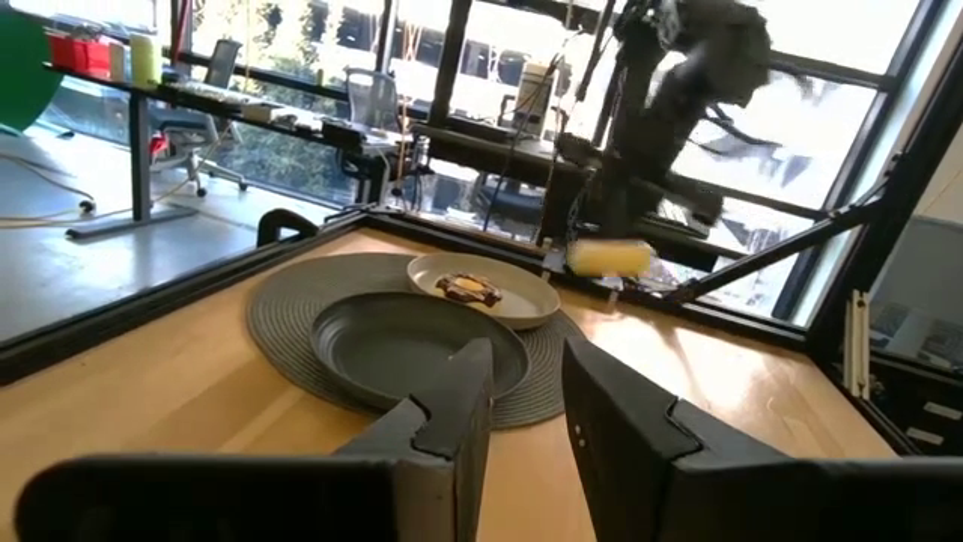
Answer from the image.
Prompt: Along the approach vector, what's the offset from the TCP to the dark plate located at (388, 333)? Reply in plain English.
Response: 331 mm in the pointing direction.

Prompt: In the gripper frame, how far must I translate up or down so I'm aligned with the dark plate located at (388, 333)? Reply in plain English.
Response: Move the gripper 160 mm down.

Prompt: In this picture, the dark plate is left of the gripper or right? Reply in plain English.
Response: Left for the dark plate.

